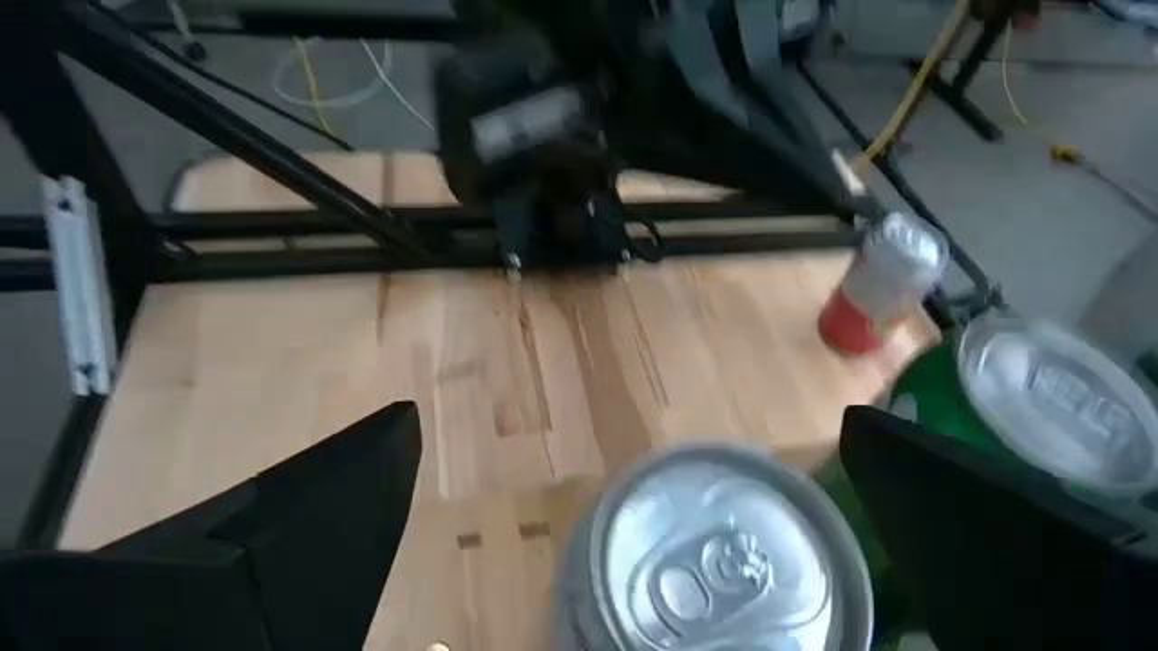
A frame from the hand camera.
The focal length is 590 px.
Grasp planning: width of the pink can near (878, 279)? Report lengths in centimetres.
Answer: 5.9 cm
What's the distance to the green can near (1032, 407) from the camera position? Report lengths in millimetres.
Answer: 148 mm
